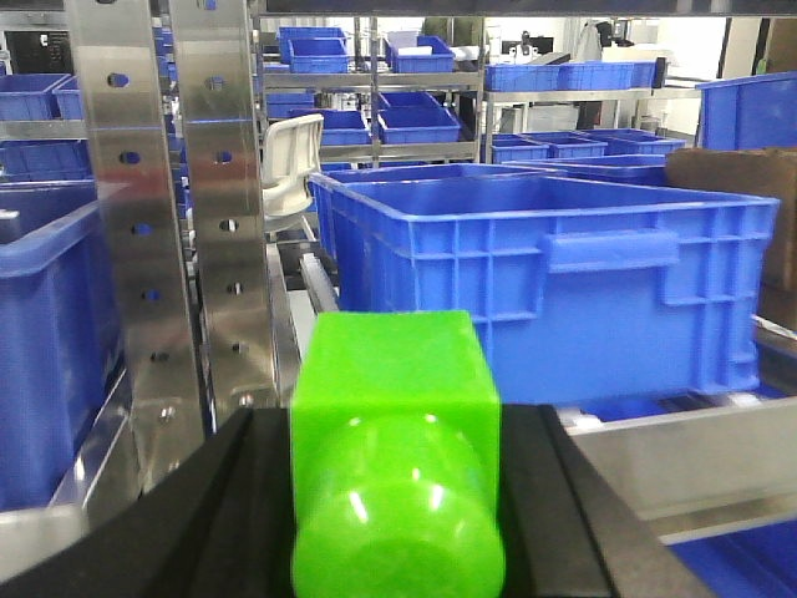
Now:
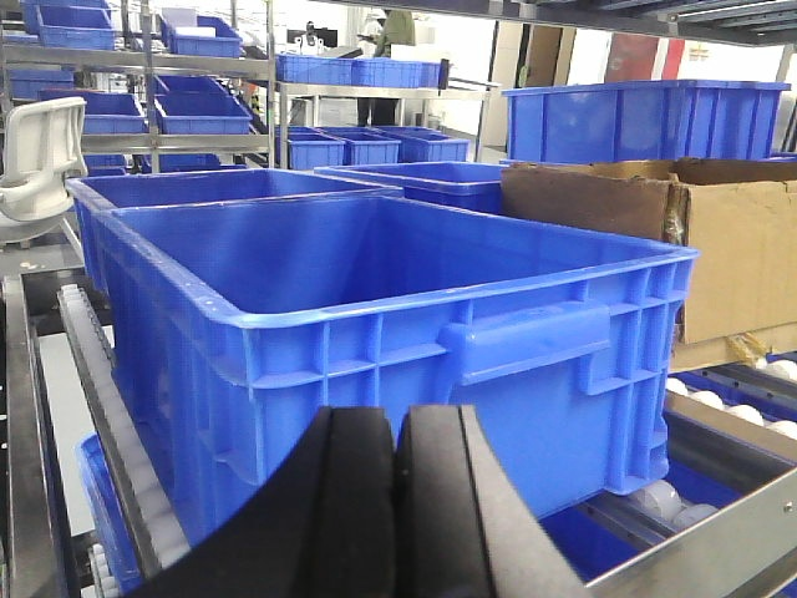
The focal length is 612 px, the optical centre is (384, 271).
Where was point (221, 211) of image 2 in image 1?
[415, 186]
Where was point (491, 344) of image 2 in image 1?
[574, 250]
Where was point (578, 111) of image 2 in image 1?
[782, 101]
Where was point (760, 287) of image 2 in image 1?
out of view
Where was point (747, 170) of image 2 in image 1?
out of view
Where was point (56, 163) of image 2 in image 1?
[299, 170]
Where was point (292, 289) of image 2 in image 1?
hidden
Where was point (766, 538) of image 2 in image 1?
out of view
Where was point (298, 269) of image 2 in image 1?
hidden
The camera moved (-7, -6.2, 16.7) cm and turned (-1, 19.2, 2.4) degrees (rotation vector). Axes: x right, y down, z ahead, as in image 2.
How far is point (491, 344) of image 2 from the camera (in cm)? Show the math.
Same point in image 1: (574, 250)
Lens distortion: small
With the camera's turn undone = (574, 250) rotated by (1, -19.2, -2.4) degrees = (362, 237)
Shift in x = 362 - 491 = -129 px
Pixels from centre = 362 - 384 = -22 px
Depth = (focal length * move right - pixels from centre * move ahead) / shift = (612 * (-7) - (-22) * 16.7) / (-129) = (-4284 - (-367.4)) / (-129) = -3916.6 / (-129) = 30.4 cm
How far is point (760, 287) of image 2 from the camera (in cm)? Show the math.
Same point in image 1: out of view, so can't triangulate
Estimated depth ≈ 63.7 cm
